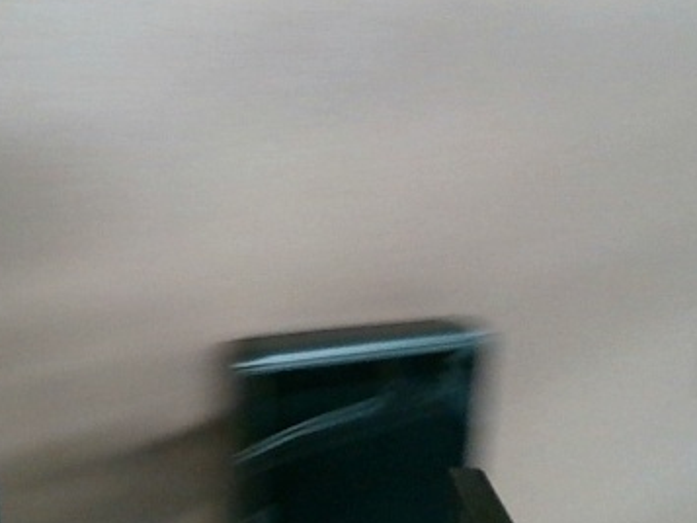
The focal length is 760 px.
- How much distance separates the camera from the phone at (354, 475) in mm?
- 212 millimetres
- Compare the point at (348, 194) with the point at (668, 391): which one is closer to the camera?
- the point at (348, 194)
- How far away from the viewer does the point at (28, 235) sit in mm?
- 172 millimetres
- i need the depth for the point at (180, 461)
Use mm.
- 203 millimetres
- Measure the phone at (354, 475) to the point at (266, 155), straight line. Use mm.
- 90 millimetres
